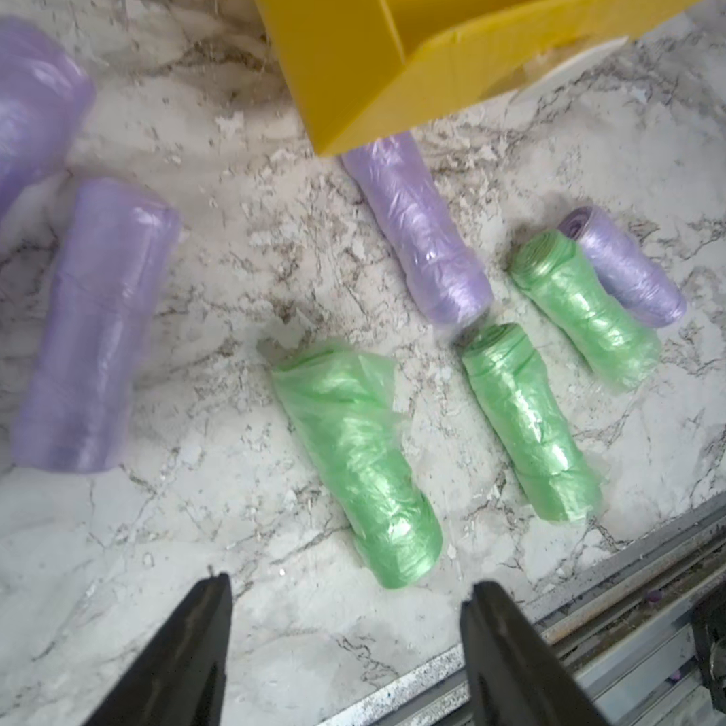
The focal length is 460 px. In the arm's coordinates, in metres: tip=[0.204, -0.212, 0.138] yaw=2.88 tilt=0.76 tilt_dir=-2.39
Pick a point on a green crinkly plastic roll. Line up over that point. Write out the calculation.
Green crinkly plastic roll: pixel (501, 357)
Going straight down, the gripper lands at: (219, 500)
Gap right in the image ≈ 0.144 m
Gap up in the image ≈ 0.064 m
Image right, in the arm's axes = (cos(yaw), sin(yaw)) = (cos(2.88), sin(2.88)) = (-0.966, 0.259)
Image up, in the arm's axes = (-sin(yaw), cos(yaw)) = (-0.259, -0.966)
Move = gap right · image right + gap up · image up = 0.144 · (-0.966, 0.259) + 0.064 · (-0.259, -0.966) = (-0.156, -0.025) m
New position = tip + move = (0.204, -0.212) + (-0.156, -0.025) = (0.048, -0.237) m
Distance to move = √((-0.156)² + (-0.025)²) = 0.158 m
Lined up to begin with (within 0.02 m)? 0.158 ≥ 0.02, so no
